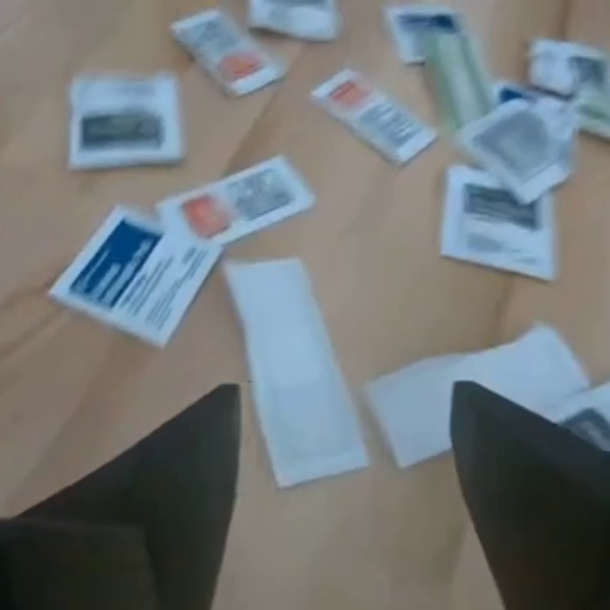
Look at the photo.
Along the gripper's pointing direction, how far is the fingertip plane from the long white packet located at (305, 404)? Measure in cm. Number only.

8.1

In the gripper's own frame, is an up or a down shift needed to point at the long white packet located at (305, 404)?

down

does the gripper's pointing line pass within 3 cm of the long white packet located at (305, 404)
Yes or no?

no

